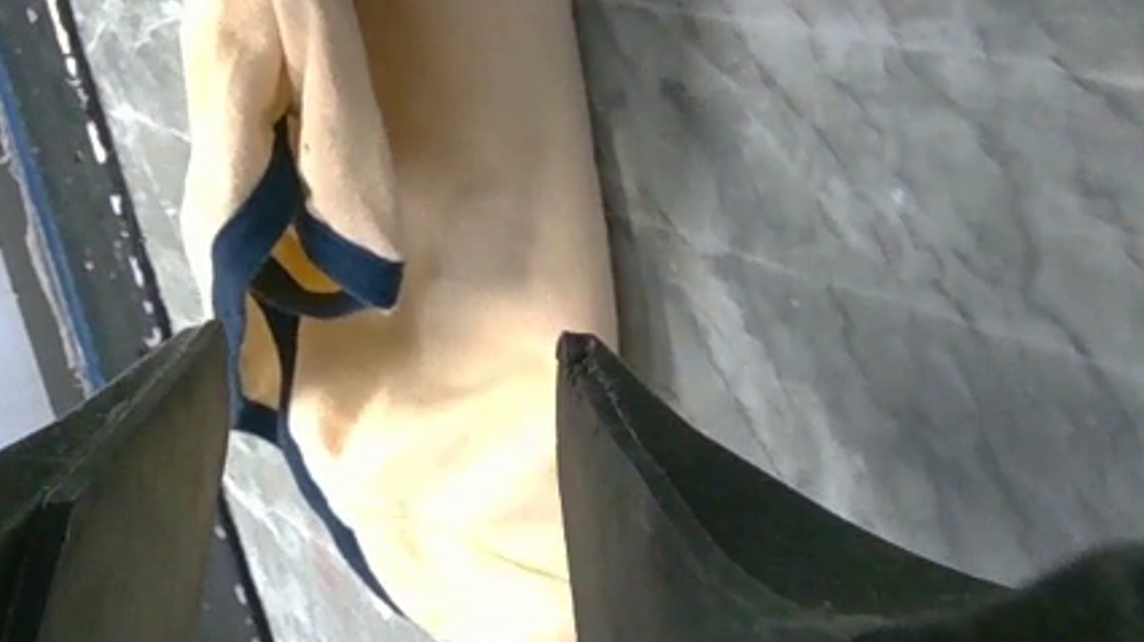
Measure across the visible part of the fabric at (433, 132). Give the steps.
True span: about 6.3 cm
Edge pixels: (190, 166), (586, 112)
Span in pixels = sqrt((586 - 190)^2 + (166 - 112)^2) = 400 px
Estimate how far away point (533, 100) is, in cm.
18.6
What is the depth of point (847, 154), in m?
0.156
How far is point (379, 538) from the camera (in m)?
0.230
